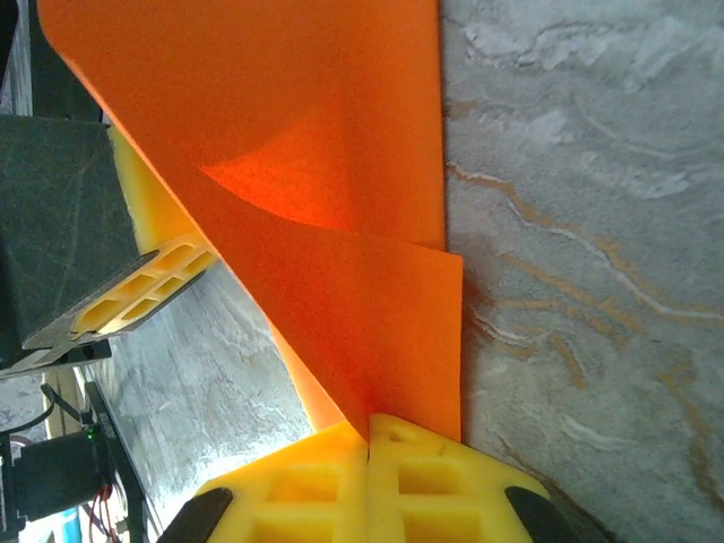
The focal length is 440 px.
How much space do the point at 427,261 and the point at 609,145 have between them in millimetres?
34

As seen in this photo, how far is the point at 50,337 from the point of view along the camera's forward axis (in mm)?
111

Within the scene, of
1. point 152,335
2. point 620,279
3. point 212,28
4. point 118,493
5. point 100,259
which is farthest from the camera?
point 118,493

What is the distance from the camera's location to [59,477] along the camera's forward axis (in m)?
0.36

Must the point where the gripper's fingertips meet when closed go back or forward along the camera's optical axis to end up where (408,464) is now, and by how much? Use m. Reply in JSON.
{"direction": "back", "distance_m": 0.022}

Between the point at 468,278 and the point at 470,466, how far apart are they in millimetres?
31

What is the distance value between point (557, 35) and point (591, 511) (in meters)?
0.07

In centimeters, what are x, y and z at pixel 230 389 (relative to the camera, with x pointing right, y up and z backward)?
(-5.2, -4.6, -17.1)

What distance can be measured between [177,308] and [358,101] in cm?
16.5

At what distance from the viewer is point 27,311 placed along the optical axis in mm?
103

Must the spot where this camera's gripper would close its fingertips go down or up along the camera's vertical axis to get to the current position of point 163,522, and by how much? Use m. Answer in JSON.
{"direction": "down", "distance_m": 0.126}

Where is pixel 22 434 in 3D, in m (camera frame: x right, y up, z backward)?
(-0.310, -0.148, -0.397)

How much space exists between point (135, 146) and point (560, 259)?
0.249ft

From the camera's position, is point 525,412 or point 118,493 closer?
point 525,412

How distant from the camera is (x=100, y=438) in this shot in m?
0.39

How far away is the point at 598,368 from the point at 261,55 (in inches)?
3.23

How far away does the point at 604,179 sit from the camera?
0.194 feet

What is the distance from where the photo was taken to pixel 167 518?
26.9 centimetres

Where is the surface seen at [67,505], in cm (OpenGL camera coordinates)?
(-25.1, -19.8, -37.1)

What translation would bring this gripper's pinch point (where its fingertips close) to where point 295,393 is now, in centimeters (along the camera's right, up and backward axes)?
(-2.1, 0.0, -3.7)

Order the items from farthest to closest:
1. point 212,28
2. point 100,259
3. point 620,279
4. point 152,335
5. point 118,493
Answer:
point 118,493 > point 152,335 > point 100,259 > point 212,28 > point 620,279

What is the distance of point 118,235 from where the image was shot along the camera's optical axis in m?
0.11

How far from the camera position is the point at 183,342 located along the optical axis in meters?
0.21

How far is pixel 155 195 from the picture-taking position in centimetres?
11.1

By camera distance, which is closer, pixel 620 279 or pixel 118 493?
pixel 620 279

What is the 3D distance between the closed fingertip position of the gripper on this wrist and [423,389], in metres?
0.02

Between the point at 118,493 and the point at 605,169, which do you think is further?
the point at 118,493
